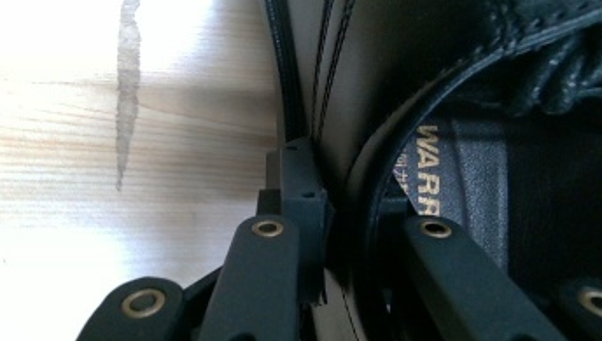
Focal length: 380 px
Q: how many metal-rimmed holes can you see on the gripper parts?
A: four of them
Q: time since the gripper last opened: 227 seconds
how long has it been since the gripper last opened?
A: it's been 227 seconds since it last opened.
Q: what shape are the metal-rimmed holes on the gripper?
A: round, like little rings
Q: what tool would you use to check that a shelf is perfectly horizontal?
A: a spirit level
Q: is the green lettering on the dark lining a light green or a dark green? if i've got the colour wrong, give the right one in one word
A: gold
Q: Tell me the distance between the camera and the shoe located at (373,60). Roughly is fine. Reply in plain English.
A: The distance from the camera to the shoe located at (373,60) is 8 centimeters.
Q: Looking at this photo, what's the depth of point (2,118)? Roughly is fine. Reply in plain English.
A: The distance between the lens and point (2,118) is 15 centimeters.
